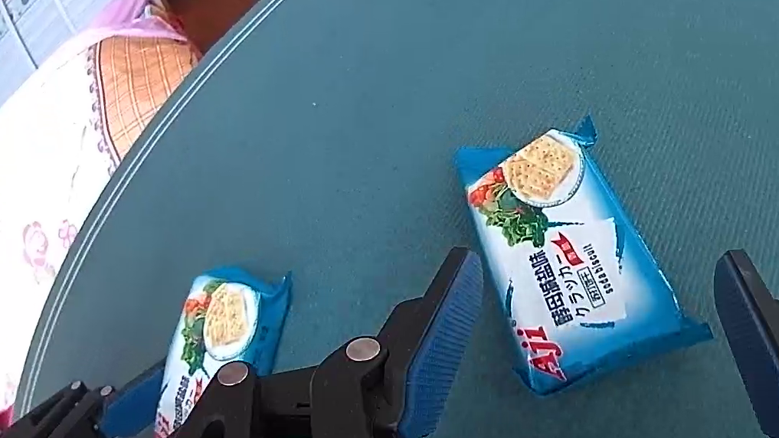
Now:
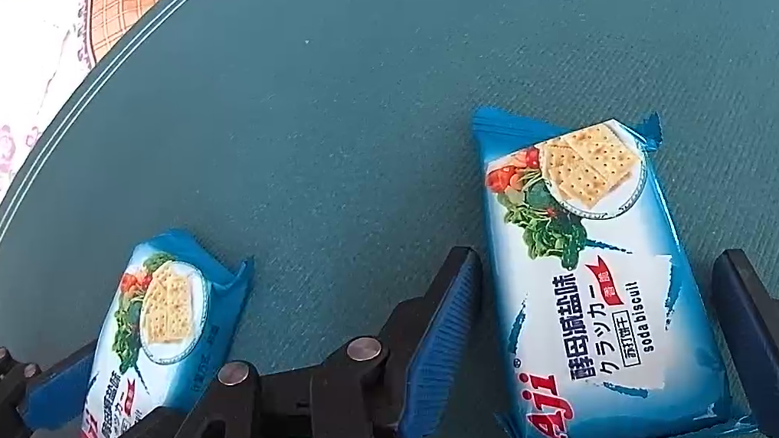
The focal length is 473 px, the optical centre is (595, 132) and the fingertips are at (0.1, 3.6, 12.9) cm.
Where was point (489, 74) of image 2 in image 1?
[473, 108]
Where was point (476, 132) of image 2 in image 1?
[457, 167]
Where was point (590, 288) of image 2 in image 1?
[557, 256]
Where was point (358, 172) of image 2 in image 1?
[370, 200]
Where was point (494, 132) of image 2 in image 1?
[469, 165]
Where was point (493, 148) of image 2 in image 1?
[470, 176]
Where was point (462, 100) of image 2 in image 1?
[449, 133]
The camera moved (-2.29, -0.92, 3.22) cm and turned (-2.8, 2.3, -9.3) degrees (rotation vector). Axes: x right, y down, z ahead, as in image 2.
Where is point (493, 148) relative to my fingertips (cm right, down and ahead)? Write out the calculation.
Match in image 1: (470, 176)
Lens distortion: small
Corrected for the turn = (470, 176) rotated by (2.8, -2.3, 9.3) degrees = (446, 131)
Disparity in x = 446 - 493 = -47 px
Pixels from centre = 446 - 595 = -149 px
Depth = (focal length * move right - pixels from centre * move ahead) / disparity = (473 * (-2.29) - (-149) * 3.22) / (-47) = (-1083.17 - (-479.78)) / (-47) = -603.39 / (-47) = 12.8 cm
Right of the camera = (x - centre x) * depth / focal length = (493 - 595) * 12.8 / 473 = -2.8 cm
Down from the camera = (y - centre y) * depth / focal length = (148 - 132) * 12.8 / 473 = 0.4 cm
Offset = (right, down, depth) - fingertips = (-2.8, 0.4, 12.8) - (0.1, 3.6, 12.9) = (-2.9, -3.2, -0.1) cm
Between the fingers? no
